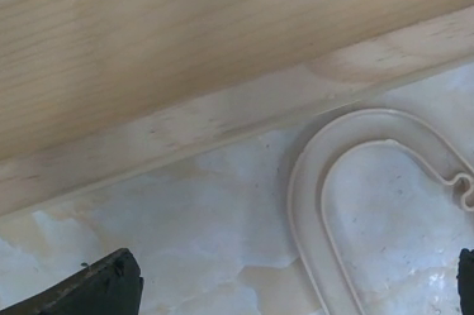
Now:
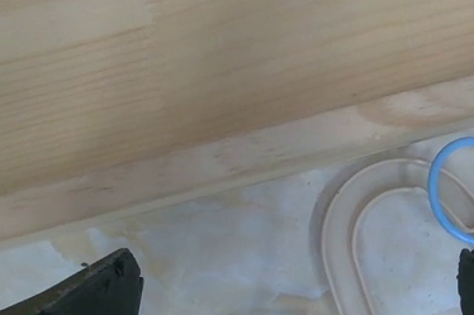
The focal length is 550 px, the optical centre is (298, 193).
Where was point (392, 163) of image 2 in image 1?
[361, 115]
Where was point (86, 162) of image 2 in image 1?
[21, 141]
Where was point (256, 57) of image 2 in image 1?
[199, 8]
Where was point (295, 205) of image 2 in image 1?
[256, 170]
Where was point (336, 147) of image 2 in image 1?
[286, 111]
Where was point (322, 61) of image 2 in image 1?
[273, 7]
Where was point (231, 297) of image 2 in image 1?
[194, 273]
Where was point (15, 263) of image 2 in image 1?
out of view
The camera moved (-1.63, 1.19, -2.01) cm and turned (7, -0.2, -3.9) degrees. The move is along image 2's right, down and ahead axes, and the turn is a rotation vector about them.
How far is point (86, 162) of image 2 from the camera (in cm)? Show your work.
In image 1: (21, 141)
Lens distortion: small
Without the rotation = (21, 141) rotated by (-7, 0.2, 3.9) degrees = (27, 190)
Shift in x = 27 − 86 = -59 px
Pixels from centre = 27 − 298 = -271 px
Depth = (focal length × move right − pixels from centre × move ahead) ÷ shift = (550 × (-1.63) − (-271) × (-2.01)) ÷ (-59) = (-896.5 − 544.71) ÷ (-59) = -1441.21 ÷ (-59) = 24.4 cm
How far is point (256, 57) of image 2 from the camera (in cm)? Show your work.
In image 1: (199, 8)
Lens distortion: small
Without the rotation = (199, 8) rotated by (-7, 0.2, 3.9) degrees = (214, 74)
Shift in x = 214 − 256 = -42 px
Pixels from centre = 214 − 298 = -84 px
Depth = (focal length × move right − pixels from centre × move ahead) ÷ shift = (550 × (-1.63) − (-84) × (-2.01)) ÷ (-42) = (-896.5 − 168.84) ÷ (-42) = -1065.34 ÷ (-42) = 25.4 cm
